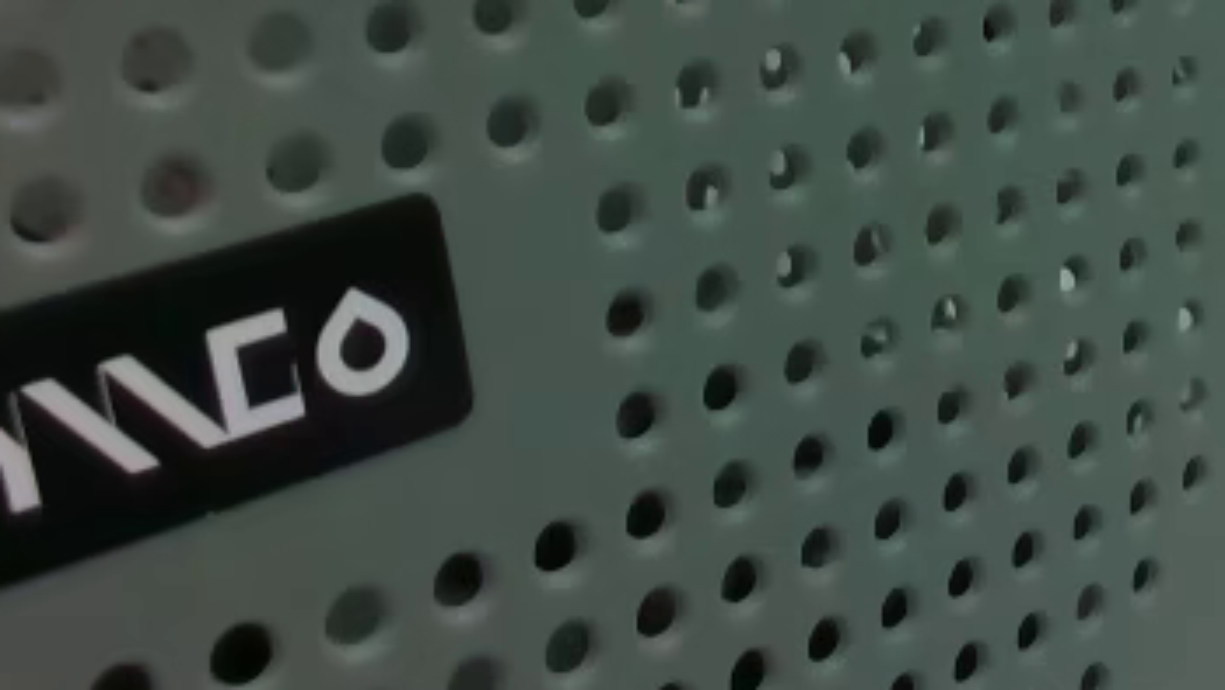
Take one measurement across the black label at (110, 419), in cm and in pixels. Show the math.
True span ≈ 2.1 cm
Edge pixels: (72, 295), (146, 536)
Span in pixels = √((146 − 72)² + (536 − 295)²) = 252 px
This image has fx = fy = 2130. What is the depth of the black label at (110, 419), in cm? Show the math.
Distance = focal length × true span / span in pixels = 2130 × 2.1 / 252 = 17.8 cm
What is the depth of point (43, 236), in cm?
16.9
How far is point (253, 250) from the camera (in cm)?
18.0
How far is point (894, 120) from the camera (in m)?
0.224
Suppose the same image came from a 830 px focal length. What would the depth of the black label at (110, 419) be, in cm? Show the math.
Distance = focal length × true span / span in pixels = 830 × 2.1 / 252 = 6.9 cm
